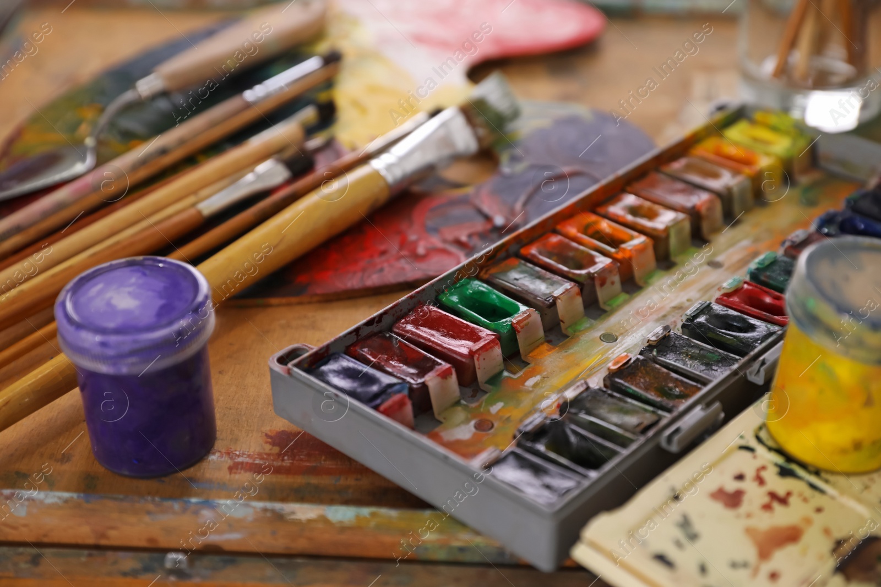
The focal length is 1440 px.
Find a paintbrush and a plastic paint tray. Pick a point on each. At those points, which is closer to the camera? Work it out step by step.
Paintbrush: pixel (365, 188), depth ≈ 47.2 cm
Plastic paint tray: pixel (618, 476), depth ≈ 35.2 cm
Compare the depths: 35.2 < 47.2
Closer to the camera: plastic paint tray
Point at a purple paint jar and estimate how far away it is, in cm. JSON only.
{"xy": [141, 362], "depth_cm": 36.3}
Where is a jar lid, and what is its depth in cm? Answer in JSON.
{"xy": [134, 315], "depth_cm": 36.8}
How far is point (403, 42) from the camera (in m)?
0.62
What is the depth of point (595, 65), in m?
0.61
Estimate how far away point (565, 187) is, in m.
0.51
